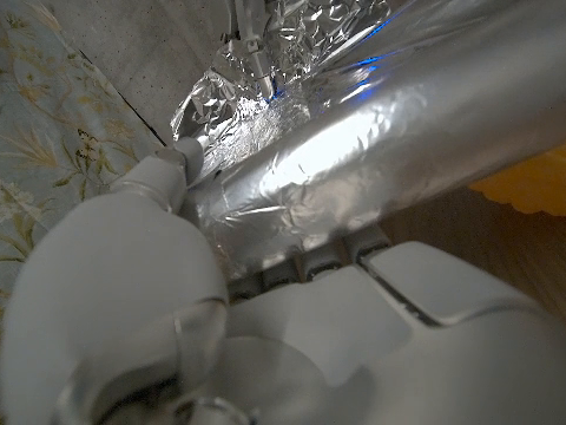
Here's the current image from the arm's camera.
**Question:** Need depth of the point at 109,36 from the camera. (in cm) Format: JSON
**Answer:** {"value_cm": 79.8}

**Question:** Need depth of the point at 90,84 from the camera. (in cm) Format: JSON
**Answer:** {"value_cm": 67.0}

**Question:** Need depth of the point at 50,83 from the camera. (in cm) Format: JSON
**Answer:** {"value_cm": 56.7}

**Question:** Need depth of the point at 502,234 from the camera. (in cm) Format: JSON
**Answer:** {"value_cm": 21.7}

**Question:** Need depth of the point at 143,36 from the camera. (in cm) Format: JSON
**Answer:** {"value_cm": 78.1}

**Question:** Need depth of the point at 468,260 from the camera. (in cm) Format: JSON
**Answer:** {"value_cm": 21.6}

